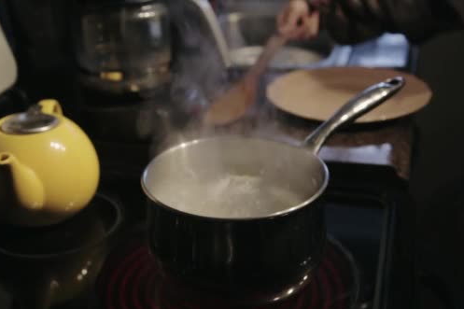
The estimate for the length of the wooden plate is 24.2 cm.
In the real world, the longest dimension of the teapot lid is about 6.5 cm.
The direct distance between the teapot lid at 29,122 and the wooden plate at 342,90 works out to 49.3 cm.
